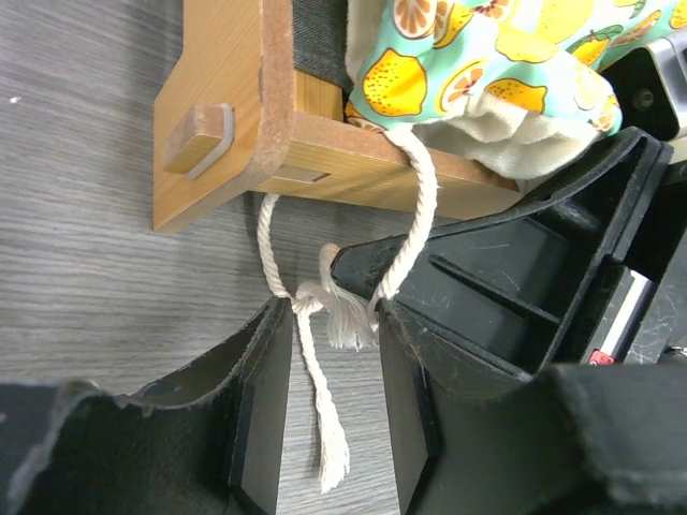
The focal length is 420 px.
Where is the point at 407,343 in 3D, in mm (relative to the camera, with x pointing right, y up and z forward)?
(15, -20, 100)

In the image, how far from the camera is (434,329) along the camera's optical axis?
14.7 centimetres

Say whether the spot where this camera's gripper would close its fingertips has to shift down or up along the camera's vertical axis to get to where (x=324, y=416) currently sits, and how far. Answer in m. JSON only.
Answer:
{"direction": "down", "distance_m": 0.067}

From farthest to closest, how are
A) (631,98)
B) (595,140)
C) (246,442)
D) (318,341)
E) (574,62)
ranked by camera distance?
1. (318,341)
2. (631,98)
3. (595,140)
4. (574,62)
5. (246,442)

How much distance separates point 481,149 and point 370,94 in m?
0.051

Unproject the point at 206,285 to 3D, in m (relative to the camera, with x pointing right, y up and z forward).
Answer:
(-0.065, -0.012, 0.198)

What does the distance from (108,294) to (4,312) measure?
0.113ft

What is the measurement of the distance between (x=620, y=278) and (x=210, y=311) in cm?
16.5

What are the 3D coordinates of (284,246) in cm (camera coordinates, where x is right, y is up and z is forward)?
(-3.2, 0.7, 22.5)

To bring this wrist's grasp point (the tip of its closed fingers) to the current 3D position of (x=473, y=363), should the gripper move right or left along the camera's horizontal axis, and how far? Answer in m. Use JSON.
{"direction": "right", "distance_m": 0.031}

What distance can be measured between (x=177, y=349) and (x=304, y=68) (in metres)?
0.130

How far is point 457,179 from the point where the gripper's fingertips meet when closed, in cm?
7.1

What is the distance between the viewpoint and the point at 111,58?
0.601 feet

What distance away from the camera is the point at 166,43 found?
0.650 feet

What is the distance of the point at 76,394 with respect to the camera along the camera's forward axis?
3.4 centimetres

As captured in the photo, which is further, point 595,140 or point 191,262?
point 191,262

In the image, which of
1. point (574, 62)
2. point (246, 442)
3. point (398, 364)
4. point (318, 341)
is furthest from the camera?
point (318, 341)

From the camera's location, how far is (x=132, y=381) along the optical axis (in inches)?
6.91

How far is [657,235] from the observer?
0.141m

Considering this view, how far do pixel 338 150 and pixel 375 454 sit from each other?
19.0cm

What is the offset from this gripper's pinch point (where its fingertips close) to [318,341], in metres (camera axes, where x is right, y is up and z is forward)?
(-0.011, -0.027, 0.082)

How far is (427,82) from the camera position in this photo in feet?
0.391

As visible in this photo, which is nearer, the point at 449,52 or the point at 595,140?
the point at 449,52

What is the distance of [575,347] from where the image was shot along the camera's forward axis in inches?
5.25

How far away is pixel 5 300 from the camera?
15.3cm

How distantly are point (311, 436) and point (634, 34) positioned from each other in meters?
0.232

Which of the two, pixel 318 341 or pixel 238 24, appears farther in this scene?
pixel 318 341
